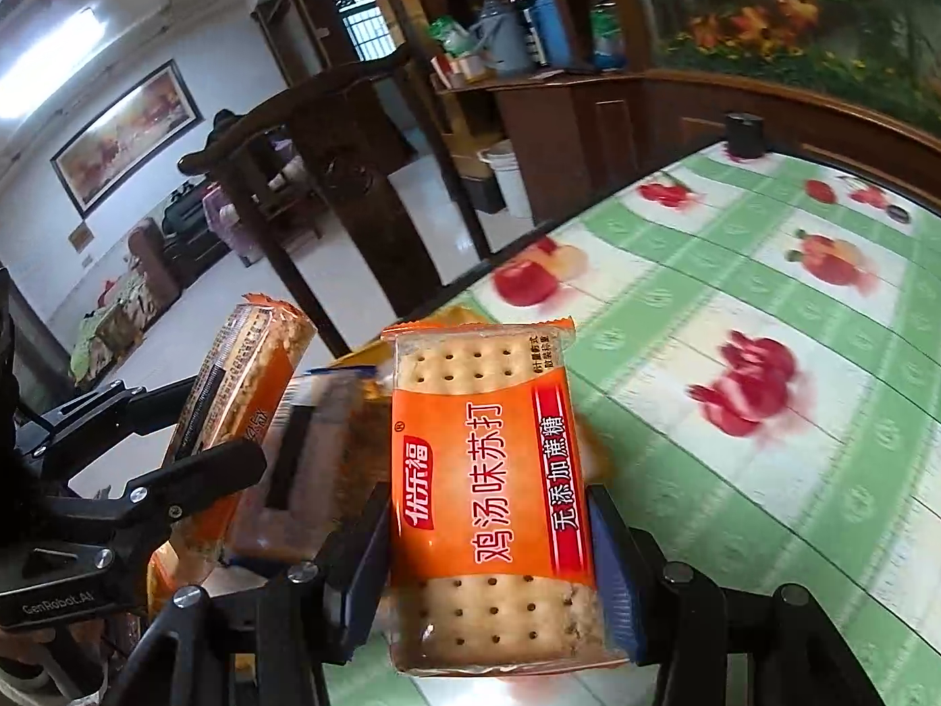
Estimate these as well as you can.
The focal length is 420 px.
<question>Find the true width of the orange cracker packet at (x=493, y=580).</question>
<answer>5.2 centimetres</answer>
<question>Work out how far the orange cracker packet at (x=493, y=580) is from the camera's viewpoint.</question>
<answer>9.7 centimetres</answer>
